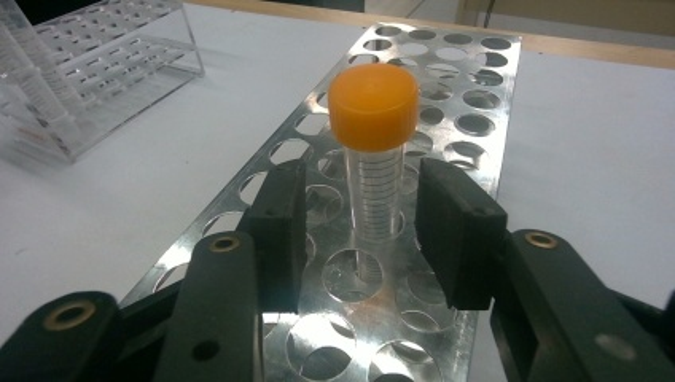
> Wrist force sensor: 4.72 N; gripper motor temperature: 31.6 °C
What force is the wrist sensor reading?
The wrist force sensor reads 4.72 N.
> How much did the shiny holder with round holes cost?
The photo doesn't show what the holder cost, so I can't tell.
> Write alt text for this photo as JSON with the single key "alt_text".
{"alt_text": "A dark robot gripper reaching around a clear tube with an orange cap in a metal rack on a white surface."}
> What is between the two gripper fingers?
A clear capped tube standing in a perforated metal rack is between the gripper fingers.
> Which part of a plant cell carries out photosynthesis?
The chloroplast
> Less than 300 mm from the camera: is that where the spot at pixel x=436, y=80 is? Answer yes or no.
Yes
